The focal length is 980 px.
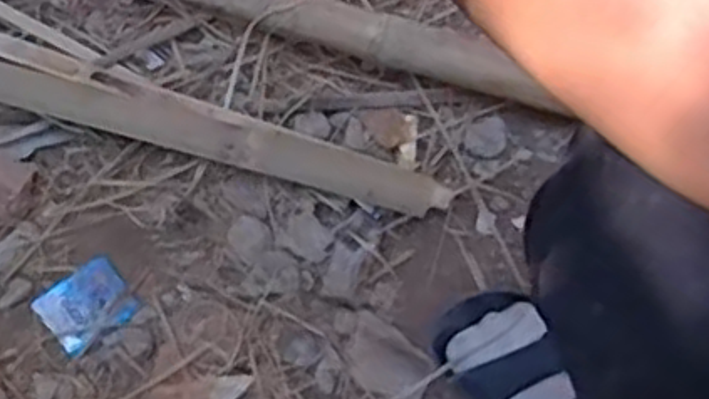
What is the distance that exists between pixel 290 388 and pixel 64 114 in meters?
0.29

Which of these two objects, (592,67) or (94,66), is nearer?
(592,67)

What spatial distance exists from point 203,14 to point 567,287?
0.50 m

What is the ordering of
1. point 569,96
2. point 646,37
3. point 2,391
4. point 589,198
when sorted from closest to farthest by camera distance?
point 646,37, point 569,96, point 589,198, point 2,391

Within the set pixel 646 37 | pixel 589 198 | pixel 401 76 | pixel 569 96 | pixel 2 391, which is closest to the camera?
pixel 646 37

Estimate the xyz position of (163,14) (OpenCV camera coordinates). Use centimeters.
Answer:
(-17.0, -16.5, 85.6)

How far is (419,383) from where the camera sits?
77.8cm

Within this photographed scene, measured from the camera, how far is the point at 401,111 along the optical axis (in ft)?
2.79

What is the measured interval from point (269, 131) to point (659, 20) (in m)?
0.52

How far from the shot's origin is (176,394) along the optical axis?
756 mm

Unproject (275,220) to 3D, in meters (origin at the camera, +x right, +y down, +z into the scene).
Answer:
(-0.065, 0.017, 0.813)

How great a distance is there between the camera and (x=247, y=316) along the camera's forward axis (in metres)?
0.78

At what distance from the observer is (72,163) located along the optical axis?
2.704 feet

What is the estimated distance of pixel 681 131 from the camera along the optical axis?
339 mm

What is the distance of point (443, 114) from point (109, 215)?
0.30 metres

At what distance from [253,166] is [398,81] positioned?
0.502 ft

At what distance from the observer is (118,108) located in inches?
31.25

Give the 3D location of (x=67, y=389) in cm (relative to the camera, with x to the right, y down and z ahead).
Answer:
(-22.5, 15.0, 76.2)

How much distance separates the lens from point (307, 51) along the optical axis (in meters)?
0.86

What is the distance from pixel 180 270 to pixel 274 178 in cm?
11.0

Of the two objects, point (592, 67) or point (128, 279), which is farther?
point (128, 279)

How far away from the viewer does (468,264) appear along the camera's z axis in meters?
0.82
